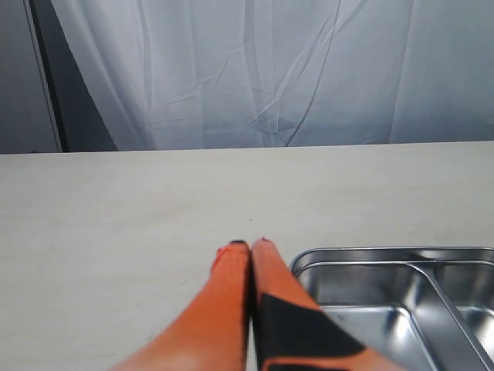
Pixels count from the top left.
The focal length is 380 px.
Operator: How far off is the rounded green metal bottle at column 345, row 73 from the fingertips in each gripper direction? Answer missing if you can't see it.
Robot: missing
